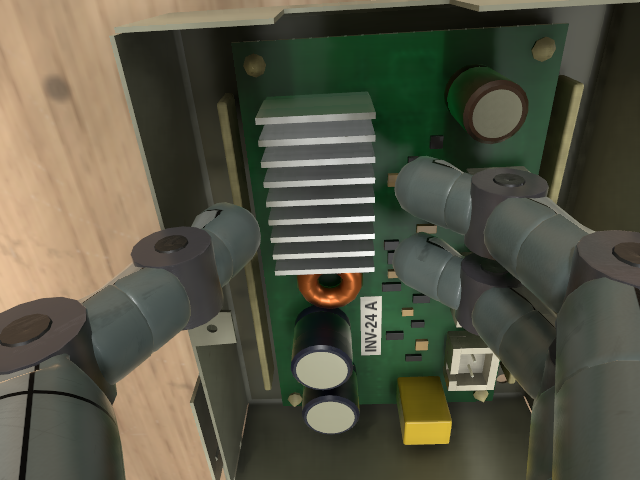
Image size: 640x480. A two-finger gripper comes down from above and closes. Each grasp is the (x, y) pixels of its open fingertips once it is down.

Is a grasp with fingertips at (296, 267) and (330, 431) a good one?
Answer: No

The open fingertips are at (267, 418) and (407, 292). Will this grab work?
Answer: No

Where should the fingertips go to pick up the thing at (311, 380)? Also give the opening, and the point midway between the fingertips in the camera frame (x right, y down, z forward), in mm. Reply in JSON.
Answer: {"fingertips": [[272, 363], [383, 353]], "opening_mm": 44, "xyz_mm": [3, 47, 179]}

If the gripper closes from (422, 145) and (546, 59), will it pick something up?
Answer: Yes

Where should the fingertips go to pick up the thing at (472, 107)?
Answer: [[420, 95], [530, 97]]

